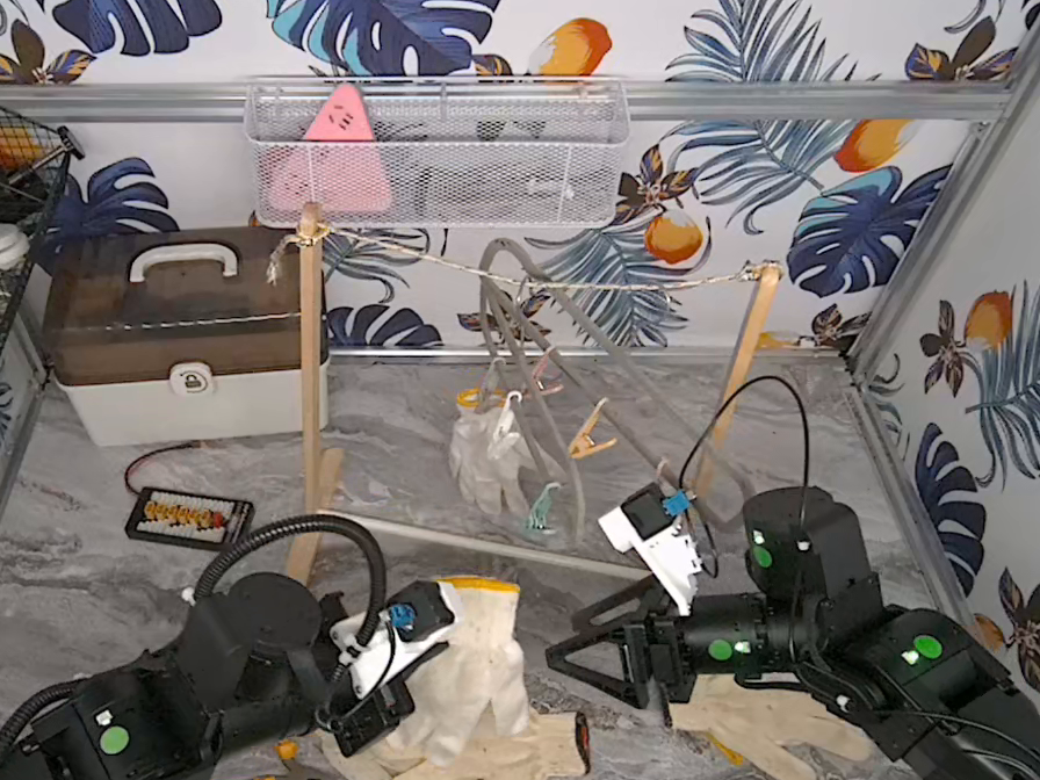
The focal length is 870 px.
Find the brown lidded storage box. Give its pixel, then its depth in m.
(163, 332), 0.973 m
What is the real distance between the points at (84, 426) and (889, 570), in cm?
99.6
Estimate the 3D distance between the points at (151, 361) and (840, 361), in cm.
96.8
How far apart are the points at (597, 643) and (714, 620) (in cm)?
8.3
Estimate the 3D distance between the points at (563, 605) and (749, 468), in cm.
32.6
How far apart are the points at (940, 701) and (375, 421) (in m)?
0.777
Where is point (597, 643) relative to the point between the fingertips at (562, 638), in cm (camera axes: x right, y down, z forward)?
1.4, -1.0, -6.4
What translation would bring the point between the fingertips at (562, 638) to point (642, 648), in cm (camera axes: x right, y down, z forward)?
3.9, -1.3, -9.0
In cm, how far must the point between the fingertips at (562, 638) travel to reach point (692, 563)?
12.2
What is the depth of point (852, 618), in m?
0.556
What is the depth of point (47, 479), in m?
1.099
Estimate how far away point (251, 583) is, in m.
0.511
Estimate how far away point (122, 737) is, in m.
0.484
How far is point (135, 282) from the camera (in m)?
1.020
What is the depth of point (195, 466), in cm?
112.2
